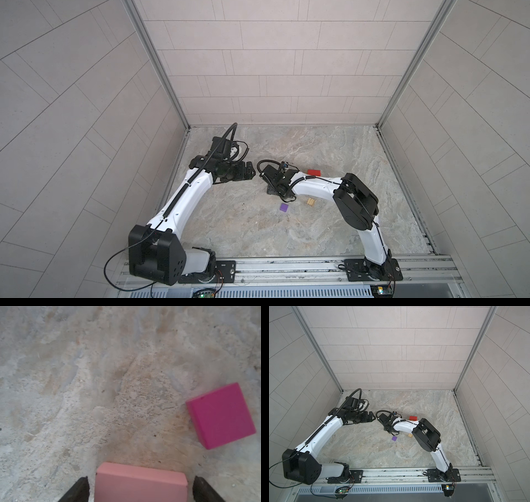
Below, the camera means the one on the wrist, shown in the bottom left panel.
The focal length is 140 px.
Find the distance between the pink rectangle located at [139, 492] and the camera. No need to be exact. Roughly 9 cm
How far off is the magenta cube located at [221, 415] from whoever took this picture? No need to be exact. Roughly 8 cm
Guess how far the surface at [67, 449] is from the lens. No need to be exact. Roughly 12 cm
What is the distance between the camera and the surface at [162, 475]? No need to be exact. Roughly 10 cm
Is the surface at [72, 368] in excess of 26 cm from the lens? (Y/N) N
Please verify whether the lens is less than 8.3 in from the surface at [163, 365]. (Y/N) Y
